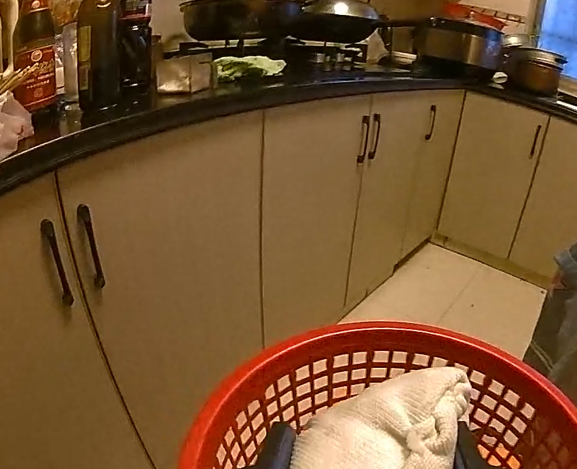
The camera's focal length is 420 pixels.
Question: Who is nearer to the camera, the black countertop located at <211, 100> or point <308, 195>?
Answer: black countertop located at <211, 100>

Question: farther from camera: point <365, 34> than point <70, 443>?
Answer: yes

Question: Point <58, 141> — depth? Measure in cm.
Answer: 45.0

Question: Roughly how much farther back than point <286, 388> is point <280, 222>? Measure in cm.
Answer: 66.4

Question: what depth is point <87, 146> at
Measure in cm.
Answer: 48.6

